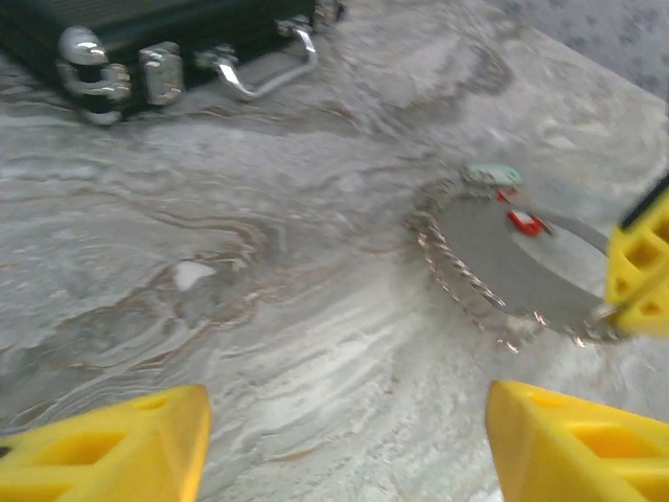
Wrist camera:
What's the depth of the pale loop-edged disc near (x=502, y=260) in this frame?
=> approx. 28.8 cm
When you look at this picture and think about how far things are from the camera, which would you say is nearer, the spot at (x=448, y=68) or the spot at (x=160, y=439)?
=> the spot at (x=160, y=439)
Which of the spot at (x=554, y=109) and the spot at (x=444, y=20) is the camera farther from?
=> the spot at (x=444, y=20)
What depth does the camera see the spot at (x=316, y=50) at?
=> approx. 37.7 cm
Out of the spot at (x=374, y=93) and the spot at (x=340, y=152), which is closer in?
=> the spot at (x=340, y=152)
